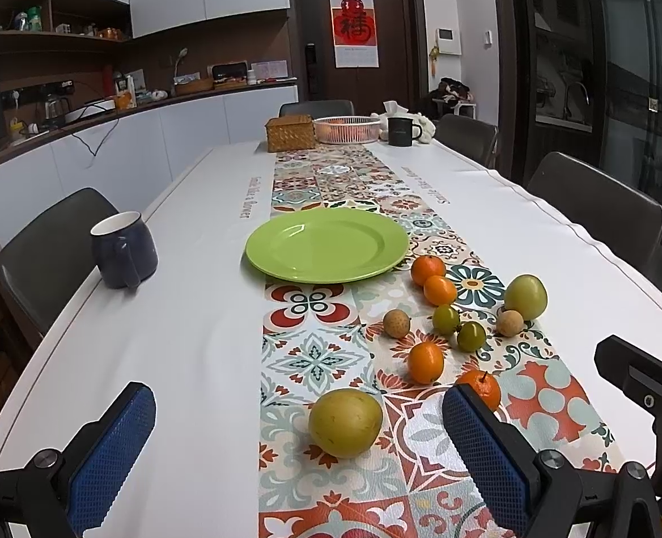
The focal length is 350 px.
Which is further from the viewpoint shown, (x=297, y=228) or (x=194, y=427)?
(x=297, y=228)

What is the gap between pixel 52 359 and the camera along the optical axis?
29.9cm

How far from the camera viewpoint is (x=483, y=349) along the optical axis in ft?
1.008

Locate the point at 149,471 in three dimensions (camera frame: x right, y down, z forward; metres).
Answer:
(-0.133, 0.151, 0.203)

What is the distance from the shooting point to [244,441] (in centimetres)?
23.3

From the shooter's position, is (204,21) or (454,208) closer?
(454,208)

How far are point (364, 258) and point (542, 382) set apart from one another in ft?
0.872

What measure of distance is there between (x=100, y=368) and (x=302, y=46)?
250.5 cm

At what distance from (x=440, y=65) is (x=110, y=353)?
106.57 inches

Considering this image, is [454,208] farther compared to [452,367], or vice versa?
[454,208]

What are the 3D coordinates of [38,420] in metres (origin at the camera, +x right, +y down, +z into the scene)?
(-0.280, 0.145, 0.224)

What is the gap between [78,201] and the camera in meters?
0.554

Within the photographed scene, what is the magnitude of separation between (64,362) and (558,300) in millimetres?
591

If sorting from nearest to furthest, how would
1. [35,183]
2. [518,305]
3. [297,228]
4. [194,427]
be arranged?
[194,427] < [518,305] < [297,228] < [35,183]

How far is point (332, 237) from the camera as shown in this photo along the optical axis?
50.7 cm

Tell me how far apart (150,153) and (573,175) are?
78.08 inches

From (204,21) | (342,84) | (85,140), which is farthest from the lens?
(342,84)

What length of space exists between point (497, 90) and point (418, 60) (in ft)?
2.318

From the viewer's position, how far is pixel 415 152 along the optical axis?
3.402 feet

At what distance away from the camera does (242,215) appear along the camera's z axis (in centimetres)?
62.4

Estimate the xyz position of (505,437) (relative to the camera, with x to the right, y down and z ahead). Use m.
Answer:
(0.047, 0.043, 0.075)

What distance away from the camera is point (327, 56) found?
7.430ft

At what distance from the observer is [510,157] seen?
1966mm
